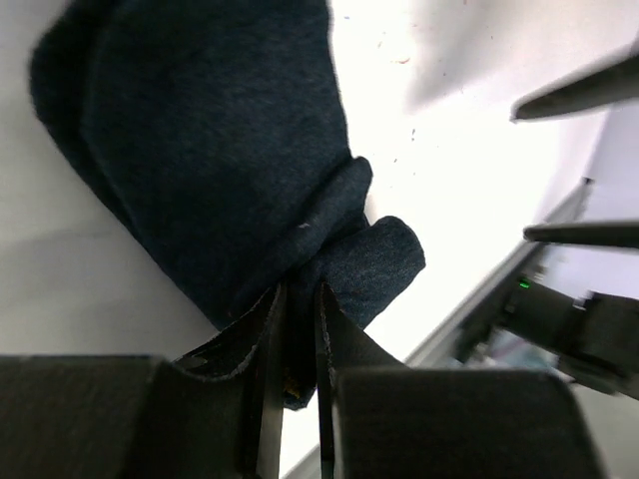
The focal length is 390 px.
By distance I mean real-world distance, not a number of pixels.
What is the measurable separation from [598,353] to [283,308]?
35.6 centimetres

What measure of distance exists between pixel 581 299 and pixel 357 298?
1.158 ft

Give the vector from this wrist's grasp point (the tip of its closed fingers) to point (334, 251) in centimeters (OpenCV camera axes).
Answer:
(1.2, -1.4, 0.1)

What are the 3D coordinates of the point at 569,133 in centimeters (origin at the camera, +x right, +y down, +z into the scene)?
(26.2, -11.3, 40.2)

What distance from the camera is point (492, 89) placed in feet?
0.760

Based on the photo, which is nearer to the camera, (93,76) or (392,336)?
(93,76)

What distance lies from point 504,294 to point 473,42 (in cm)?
29.9

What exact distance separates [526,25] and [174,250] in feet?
0.796

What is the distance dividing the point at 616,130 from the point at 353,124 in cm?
56.5

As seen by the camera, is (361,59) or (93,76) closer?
(93,76)

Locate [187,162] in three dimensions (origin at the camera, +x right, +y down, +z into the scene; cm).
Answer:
(-3.5, -2.1, 10.4)

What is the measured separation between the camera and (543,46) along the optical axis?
262 millimetres

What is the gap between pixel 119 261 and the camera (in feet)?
0.354

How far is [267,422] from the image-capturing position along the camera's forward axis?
0.282ft

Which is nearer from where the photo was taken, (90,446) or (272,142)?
(90,446)

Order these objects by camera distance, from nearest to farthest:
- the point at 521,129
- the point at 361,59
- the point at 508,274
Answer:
1. the point at 361,59
2. the point at 521,129
3. the point at 508,274

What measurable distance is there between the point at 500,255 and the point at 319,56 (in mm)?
334

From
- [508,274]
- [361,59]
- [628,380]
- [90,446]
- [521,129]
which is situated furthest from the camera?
[508,274]

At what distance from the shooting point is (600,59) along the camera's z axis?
37.5cm

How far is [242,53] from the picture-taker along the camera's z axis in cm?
10.3

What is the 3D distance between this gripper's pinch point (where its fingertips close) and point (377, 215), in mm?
65

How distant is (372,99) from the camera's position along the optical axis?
157 mm

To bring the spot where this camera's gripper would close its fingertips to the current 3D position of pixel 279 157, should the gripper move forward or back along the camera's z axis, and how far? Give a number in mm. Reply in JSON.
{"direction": "back", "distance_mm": 23}

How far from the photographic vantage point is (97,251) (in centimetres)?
10.2

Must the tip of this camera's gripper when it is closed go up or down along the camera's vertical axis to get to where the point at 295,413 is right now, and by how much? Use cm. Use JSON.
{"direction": "down", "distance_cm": 7.6}

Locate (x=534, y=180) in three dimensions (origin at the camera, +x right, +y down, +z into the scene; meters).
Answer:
(0.210, -0.060, 0.375)

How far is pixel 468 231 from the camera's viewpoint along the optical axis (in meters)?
0.296
